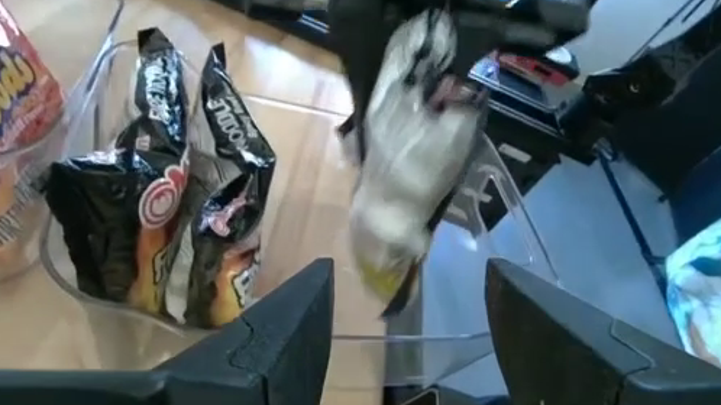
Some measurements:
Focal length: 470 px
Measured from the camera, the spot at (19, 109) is 25 cm away.
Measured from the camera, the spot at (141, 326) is 27 cm away.
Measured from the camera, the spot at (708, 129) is 254 cm away.
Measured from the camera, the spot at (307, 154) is 43 cm away.
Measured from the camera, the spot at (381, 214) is 21 cm away.
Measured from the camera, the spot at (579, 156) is 64 cm away.
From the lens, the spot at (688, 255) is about 230 cm away.
